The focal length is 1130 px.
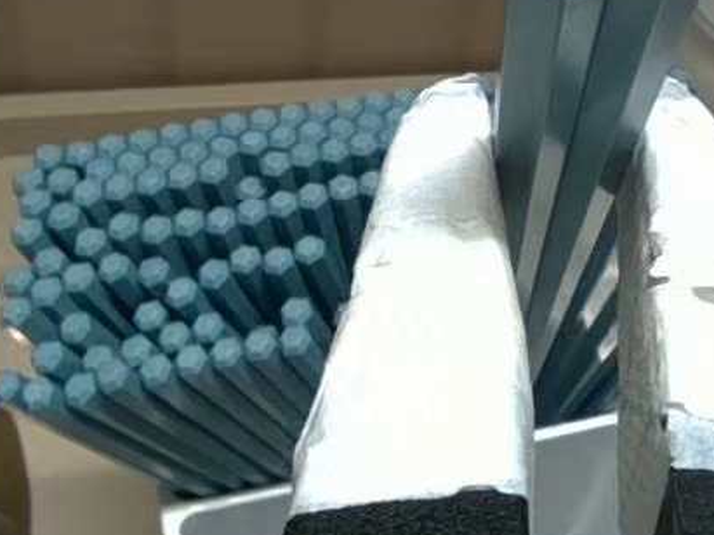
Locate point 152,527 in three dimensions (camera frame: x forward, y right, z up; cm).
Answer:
(46.4, -7.9, -10.1)

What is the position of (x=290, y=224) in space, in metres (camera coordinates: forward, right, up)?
(0.263, -0.015, 0.010)

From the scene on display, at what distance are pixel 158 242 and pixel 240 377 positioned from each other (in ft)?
0.115

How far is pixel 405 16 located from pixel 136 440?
34.2cm

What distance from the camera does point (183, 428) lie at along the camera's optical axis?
0.275 meters

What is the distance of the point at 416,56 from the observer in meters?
0.594

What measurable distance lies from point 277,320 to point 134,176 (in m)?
0.048

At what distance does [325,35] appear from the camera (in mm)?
569

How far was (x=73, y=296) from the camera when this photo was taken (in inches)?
10.06

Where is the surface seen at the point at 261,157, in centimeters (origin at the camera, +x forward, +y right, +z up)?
(26.9, -2.2, 2.7)

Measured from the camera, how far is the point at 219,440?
292 millimetres

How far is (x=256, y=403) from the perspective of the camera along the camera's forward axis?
274 mm

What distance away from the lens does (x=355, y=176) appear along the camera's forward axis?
0.274 m

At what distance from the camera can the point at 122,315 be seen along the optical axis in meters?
0.265

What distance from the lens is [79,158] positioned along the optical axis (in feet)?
0.870
